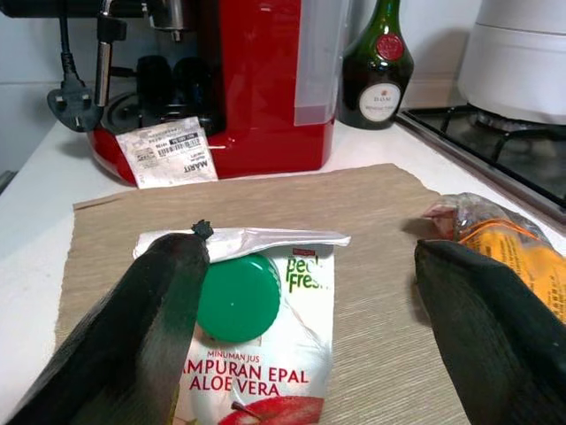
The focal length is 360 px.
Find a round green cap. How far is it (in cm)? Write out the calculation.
Pixel: (238, 297)
Edge pixels: (234, 342), (245, 256)
Size in the image = sqrt((245 - 234)**2 + (342 - 256)**2) = 87 px
Physical size ~ 2.8 cm
Depth = focal length * physical size / size in the image = 360 * 2.8 / 87 = 11.6 cm
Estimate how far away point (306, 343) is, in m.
0.12
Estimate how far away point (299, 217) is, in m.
0.32
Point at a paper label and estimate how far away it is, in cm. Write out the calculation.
Pixel: (169, 152)
Edge pixels: (129, 166), (210, 147)
Size in the image = sqrt((210 - 129)**2 + (166 - 147)**2) = 83 px
Physical size ~ 7.5 cm
Depth = focal length * physical size / size in the image = 360 * 7.5 / 83 = 32.5 cm
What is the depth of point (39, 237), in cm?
28.0
